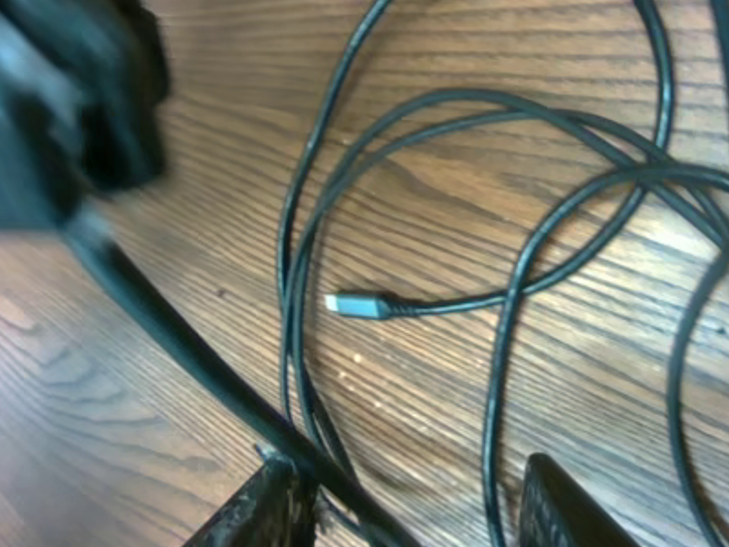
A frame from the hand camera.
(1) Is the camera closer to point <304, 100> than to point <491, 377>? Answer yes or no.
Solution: No.
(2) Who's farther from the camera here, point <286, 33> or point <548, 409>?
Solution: Point <286, 33>.
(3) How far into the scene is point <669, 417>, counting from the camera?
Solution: 6.5 in.
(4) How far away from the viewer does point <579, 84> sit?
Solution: 7.3 in.
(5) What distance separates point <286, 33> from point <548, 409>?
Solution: 7.7 in.
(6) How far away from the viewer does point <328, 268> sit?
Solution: 9.8 in.
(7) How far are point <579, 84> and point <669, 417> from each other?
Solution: 4.2 in.
